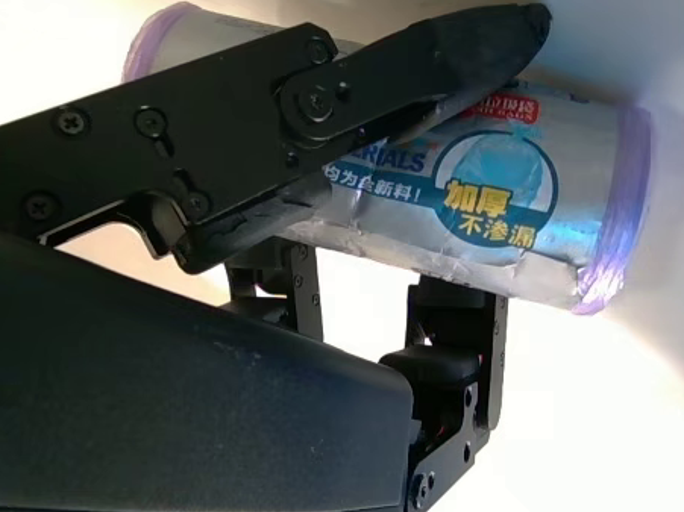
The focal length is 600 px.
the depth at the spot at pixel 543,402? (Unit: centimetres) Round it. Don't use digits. Thirty centimetres
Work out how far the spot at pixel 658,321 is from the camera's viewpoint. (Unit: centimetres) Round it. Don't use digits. Nineteen centimetres
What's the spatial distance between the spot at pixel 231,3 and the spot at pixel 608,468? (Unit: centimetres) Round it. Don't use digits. Thirty centimetres
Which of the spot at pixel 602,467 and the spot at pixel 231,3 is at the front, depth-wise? The spot at pixel 231,3
